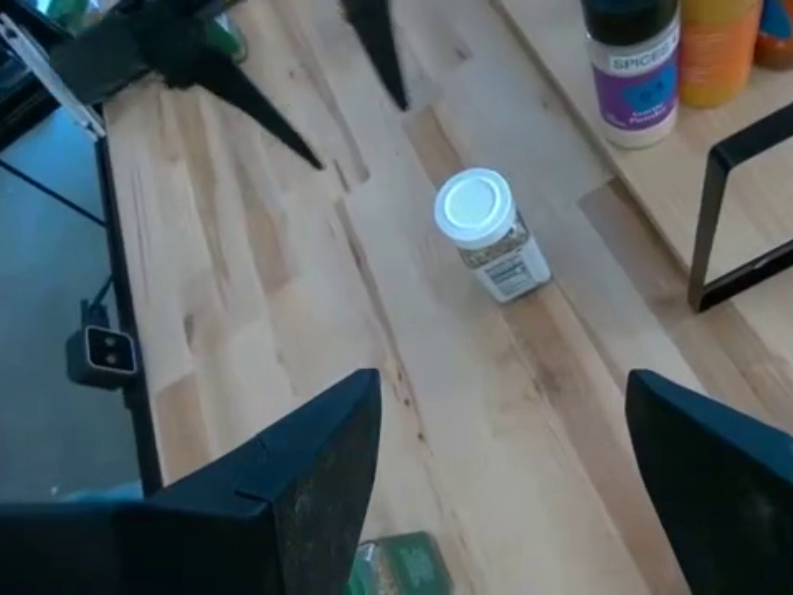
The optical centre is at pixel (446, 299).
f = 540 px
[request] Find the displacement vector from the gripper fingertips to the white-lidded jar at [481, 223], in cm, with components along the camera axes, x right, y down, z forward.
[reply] 0.3, -5.9, 17.7
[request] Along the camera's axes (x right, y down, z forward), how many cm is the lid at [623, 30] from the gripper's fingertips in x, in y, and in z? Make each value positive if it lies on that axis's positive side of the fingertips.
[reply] 6.9, -14.7, 14.3
